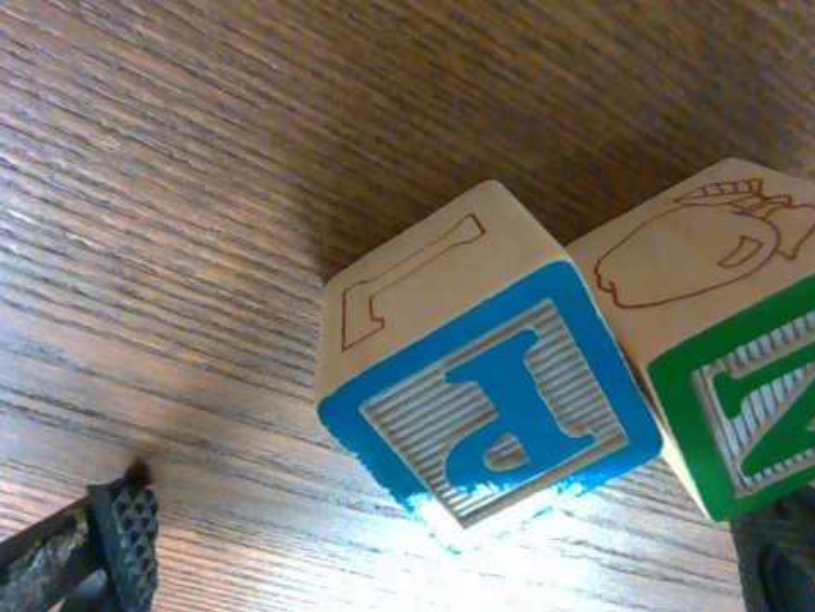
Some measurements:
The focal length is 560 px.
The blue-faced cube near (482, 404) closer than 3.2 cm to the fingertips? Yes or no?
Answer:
No.
